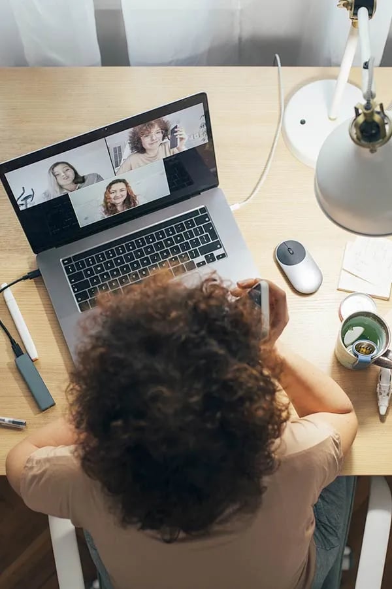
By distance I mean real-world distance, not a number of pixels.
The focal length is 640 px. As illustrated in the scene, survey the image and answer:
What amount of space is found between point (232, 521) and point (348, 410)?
299 mm

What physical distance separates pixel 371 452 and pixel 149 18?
0.93 metres

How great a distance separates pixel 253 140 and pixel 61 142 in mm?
401

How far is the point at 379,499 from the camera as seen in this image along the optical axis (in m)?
1.00

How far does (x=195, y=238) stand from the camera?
1.13 m

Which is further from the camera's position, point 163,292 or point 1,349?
point 1,349

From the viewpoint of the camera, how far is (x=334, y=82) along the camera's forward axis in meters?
1.22

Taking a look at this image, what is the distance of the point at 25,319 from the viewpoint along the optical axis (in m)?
1.10

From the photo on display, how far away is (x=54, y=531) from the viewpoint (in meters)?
0.99

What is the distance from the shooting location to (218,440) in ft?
2.37

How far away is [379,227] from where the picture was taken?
2.65ft

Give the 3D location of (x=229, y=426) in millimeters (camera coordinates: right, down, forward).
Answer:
(39, 151, 733)

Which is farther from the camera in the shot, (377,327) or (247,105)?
(247,105)

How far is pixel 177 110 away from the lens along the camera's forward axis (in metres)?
1.00

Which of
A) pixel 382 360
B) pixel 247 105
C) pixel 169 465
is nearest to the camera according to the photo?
pixel 169 465

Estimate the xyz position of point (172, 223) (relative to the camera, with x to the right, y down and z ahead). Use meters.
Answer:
(-0.04, -0.13, 1.13)

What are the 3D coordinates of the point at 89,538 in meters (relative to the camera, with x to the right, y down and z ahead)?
(-0.19, 0.43, 1.13)

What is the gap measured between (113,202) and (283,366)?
0.43 m

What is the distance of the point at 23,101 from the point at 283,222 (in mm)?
552

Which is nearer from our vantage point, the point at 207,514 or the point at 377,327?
the point at 207,514

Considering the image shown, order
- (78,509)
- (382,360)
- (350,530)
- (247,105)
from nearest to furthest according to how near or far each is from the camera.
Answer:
1. (78,509)
2. (382,360)
3. (247,105)
4. (350,530)

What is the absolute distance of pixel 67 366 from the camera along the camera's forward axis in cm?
107

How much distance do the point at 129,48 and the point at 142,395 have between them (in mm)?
910
